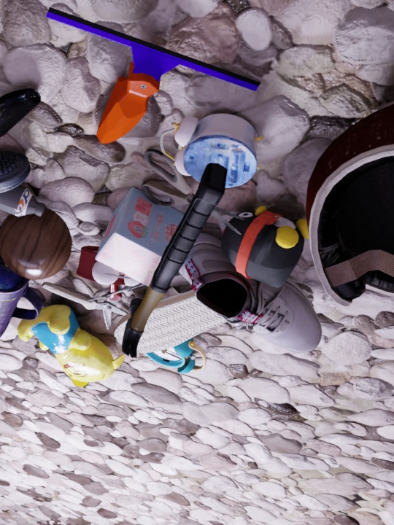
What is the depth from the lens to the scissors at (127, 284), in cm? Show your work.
Edges: (81, 271), (178, 286)
Real size across the line of sight ≈ 15.5 cm
Apparent size = sqrt((178 - 81)^2 + (286 - 271)^2) = 98 px
Focal length ≈ 670 px
Distance = focal length * real size / apparent size = 670 * 15.5 / 98 = 106.0 cm
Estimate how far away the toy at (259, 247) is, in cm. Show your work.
Edges: (224, 229), (301, 255)
Real size across the line of sight ≈ 11.0 cm
Apparent size = sqrt((301 - 224)^2 + (255 - 229)^2) = 81 px
Distance = focal length * real size / apparent size = 670 * 11.0 / 81 = 91.0 cm
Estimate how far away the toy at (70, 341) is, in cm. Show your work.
Edges: (39, 312), (110, 375)
Real size across the line of sight ≈ 18.3 cm
Apparent size = sqrt((110 - 39)^2 + (375 - 312)^2) = 95 px
Distance = focal length * real size / apparent size = 670 * 18.3 / 95 = 129.1 cm
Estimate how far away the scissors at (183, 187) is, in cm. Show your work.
Edges: (143, 155), (225, 226)
Real size across the line of sight ≈ 14.6 cm
Apparent size = sqrt((225 - 143)^2 + (226 - 155)^2) = 108 px
Distance = focal length * real size / apparent size = 670 * 14.6 / 108 = 90.6 cm
